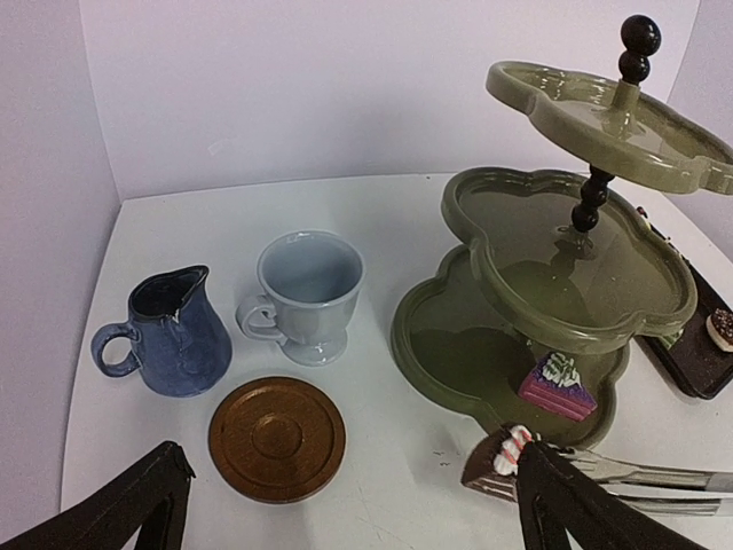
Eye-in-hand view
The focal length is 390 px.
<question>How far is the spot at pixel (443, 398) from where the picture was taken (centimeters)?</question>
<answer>Maybe 32.2 centimeters.</answer>
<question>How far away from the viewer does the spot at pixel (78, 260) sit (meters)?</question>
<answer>Roughly 0.365 meters from the viewpoint.</answer>
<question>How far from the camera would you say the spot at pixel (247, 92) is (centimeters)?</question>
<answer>Somewhere near 48.7 centimeters.</answer>
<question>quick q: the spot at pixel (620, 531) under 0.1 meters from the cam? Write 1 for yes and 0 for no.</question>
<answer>1</answer>
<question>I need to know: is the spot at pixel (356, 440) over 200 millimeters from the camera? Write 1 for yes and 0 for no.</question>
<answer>1</answer>
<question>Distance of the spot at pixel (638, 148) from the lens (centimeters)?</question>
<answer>Estimated at 15.1 centimeters.</answer>
